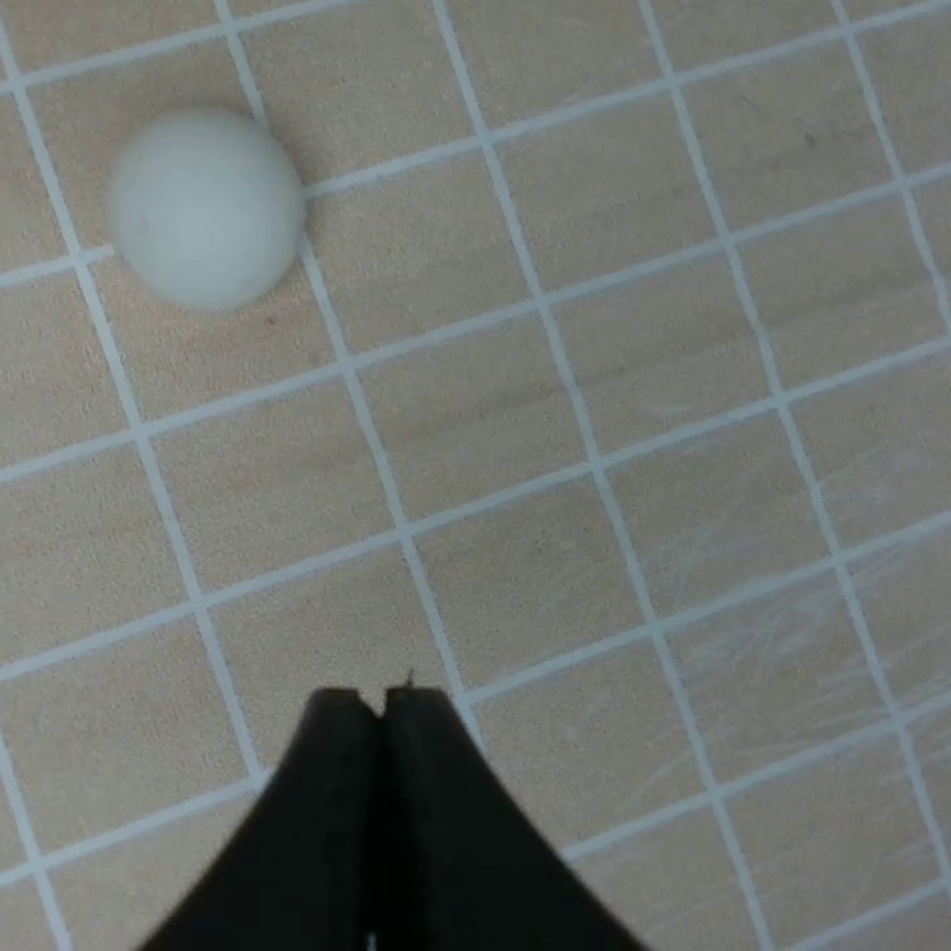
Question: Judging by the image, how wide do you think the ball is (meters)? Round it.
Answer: About 0.04 m.

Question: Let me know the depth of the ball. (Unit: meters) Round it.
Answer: About 0.24 m.

